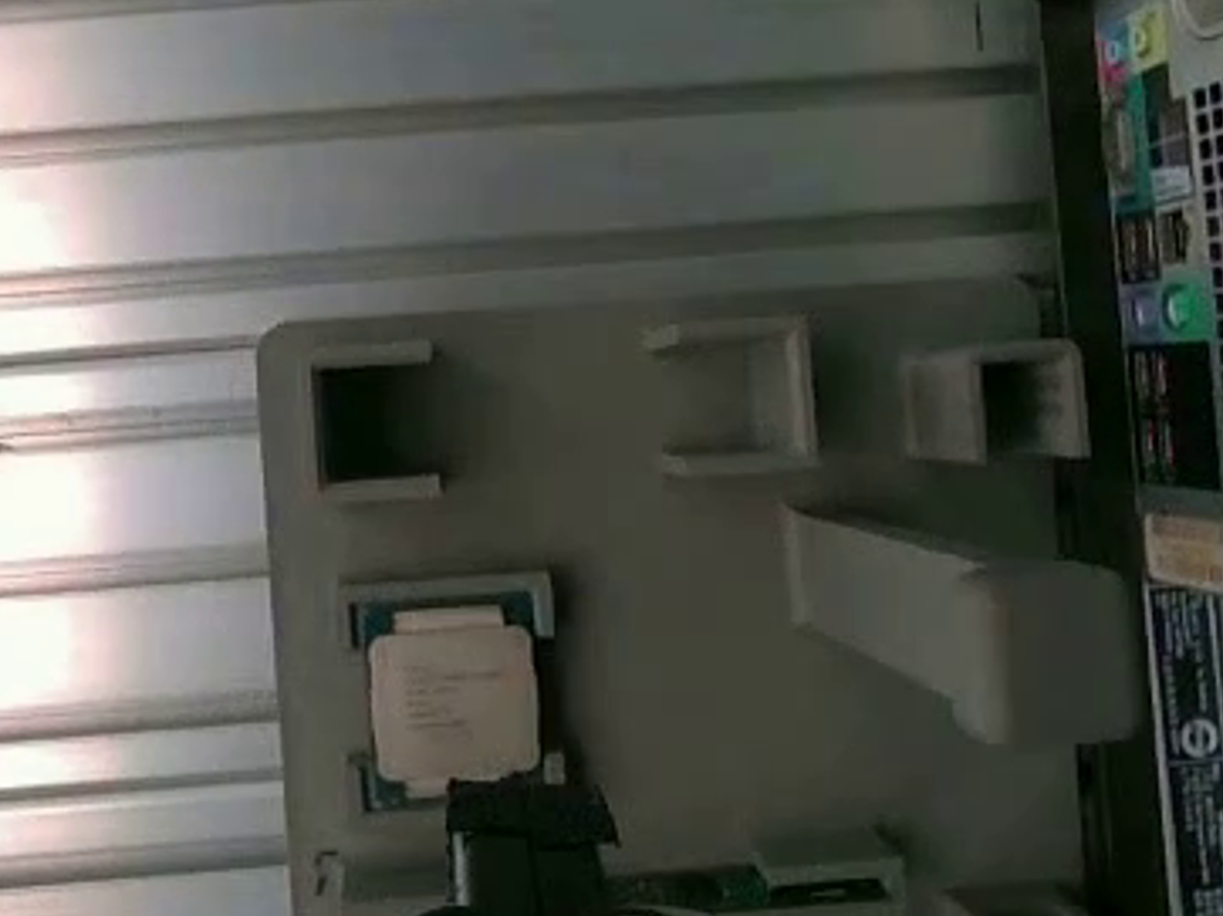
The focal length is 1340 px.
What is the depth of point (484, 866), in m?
0.135
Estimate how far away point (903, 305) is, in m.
0.370
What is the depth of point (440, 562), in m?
0.363
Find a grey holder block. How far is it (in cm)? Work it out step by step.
Position in the image: (1028, 647)
Opposite edges: (947, 700), (975, 547)
Span in pixels = √((975 - 947)² + (700 - 547)²) = 156 px
Physical span ≈ 2.9 cm
Distance = focal length × physical span / span in pixels = 1340 × 2.9 / 156 = 24.9 cm
